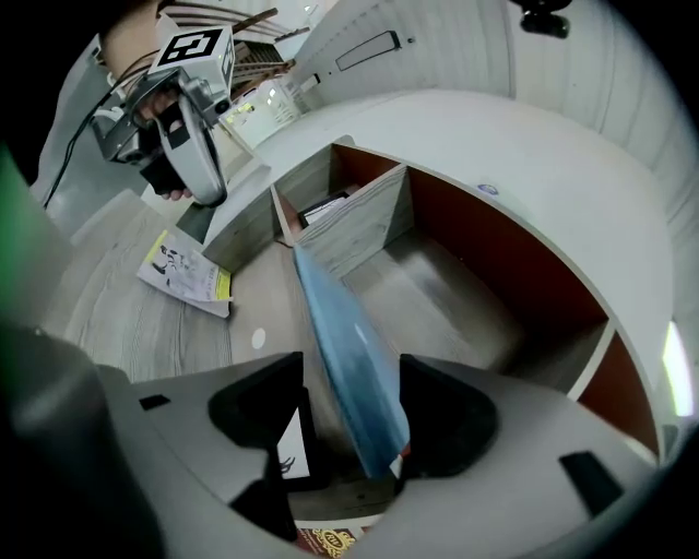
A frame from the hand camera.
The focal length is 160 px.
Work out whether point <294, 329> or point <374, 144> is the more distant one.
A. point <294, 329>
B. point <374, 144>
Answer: B
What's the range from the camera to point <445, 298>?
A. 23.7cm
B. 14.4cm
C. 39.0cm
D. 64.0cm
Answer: A
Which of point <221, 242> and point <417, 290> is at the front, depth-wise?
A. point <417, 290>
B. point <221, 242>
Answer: A
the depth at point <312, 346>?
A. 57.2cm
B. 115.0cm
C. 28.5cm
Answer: C
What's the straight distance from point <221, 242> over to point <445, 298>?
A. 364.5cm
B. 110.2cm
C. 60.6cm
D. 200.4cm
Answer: C
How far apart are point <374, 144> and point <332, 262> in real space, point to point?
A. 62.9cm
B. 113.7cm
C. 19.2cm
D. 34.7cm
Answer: A
